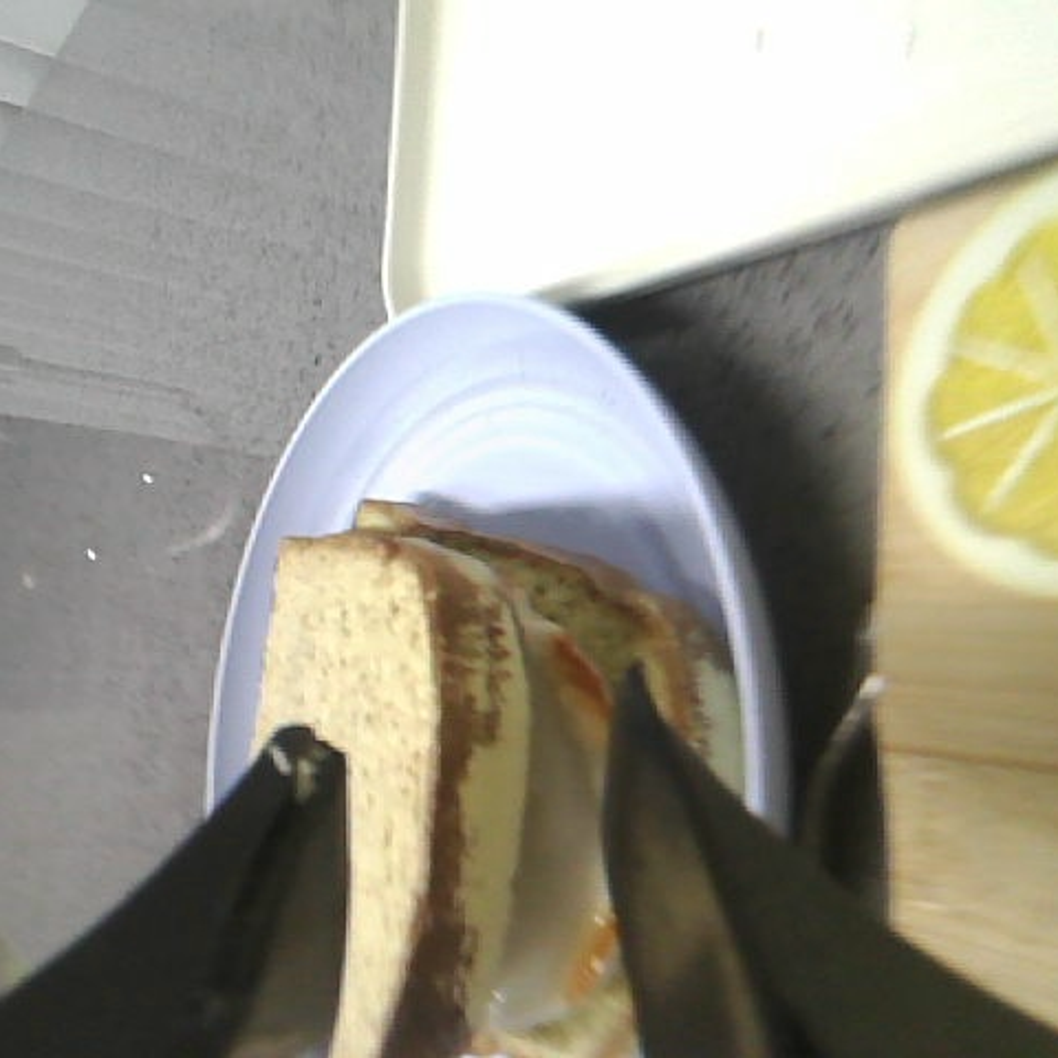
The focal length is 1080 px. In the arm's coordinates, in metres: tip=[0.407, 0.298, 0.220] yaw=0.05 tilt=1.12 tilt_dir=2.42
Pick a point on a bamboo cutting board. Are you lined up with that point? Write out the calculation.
Bamboo cutting board: pixel (1019, 706)
Where the gripper would land, going straight down: (953, 811)
Error right in the picture ≈ 0.013 m
Error up in the picture ≈ 0.013 m
Picture right, in the arm's axes = (cos(yaw), sin(yaw)) = (cos(0.05), sin(0.05)) = (0.999, 0.050)
Picture up, in the arm's axes = (-sin(yaw), cos(yaw)) = (-0.050, 0.999)
Move = error right × picture right + error up × picture up = 0.013 × (0.999, 0.050) + 0.013 × (-0.050, 0.999) = (0.012, 0.014) m
Target = tip + move = (0.407, 0.298) + (0.012, 0.014) = (0.419, 0.312) m
Distance to move = √(0.012² + 0.014²) = 0.018 m
Lined up (within 0.02 m)? 0.018 < 0.02, so yes
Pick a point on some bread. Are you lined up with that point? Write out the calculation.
Bread: pixel (393, 655)
Where the gripper would land, going straight down: (953, 811)
Error right in the picture ≈ -0.068 m
Error up in the picture ≈ 0.029 m
Picture right, in the arm's axes = (cos(yaw), sin(yaw)) = (cos(0.05), sin(0.05)) = (0.999, 0.050)
Picture up, in the arm's axes = (-sin(yaw), cos(yaw)) = (-0.050, 0.999)
Move = error right × picture right + error up × picture up = -0.068 × (0.999, 0.050) + 0.029 × (-0.050, 0.999) = (-0.069, 0.026) m
Target = tip + move = (0.407, 0.298) + (-0.069, 0.026) = (0.338, 0.324) m
Distance to move = √((-0.069)² + 0.026²) = 0.074 m
Lined up (within 0.02 m)? 0.074 ≥ 0.02, so no
